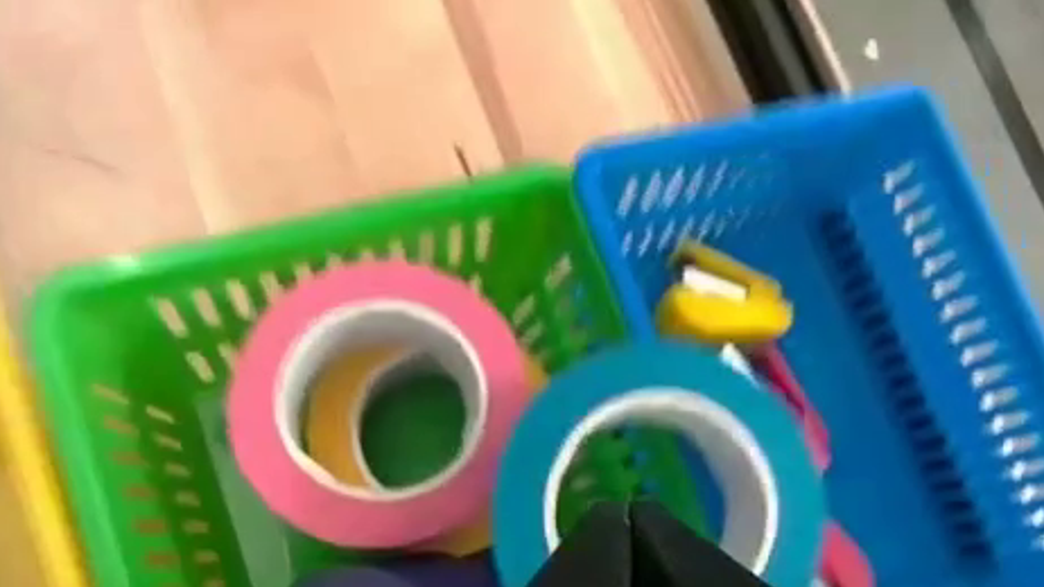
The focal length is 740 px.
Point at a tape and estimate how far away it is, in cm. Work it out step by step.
Location: (367, 303)
Endpoints: (318, 535), (429, 268)
Span in pixels = √((429 − 318)² + (535 − 268)²) = 289 px
True span ≈ 5.9 cm
Distance from the camera = focal length × true span ÷ span in pixels = 740 × 5.9 ÷ 289 = 15.1 cm
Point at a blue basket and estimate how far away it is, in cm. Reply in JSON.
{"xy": [825, 188], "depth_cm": 22.9}
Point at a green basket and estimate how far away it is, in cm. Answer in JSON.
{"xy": [141, 319], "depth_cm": 14.9}
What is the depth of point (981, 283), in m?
0.202
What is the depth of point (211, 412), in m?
0.183
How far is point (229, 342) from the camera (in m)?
0.168
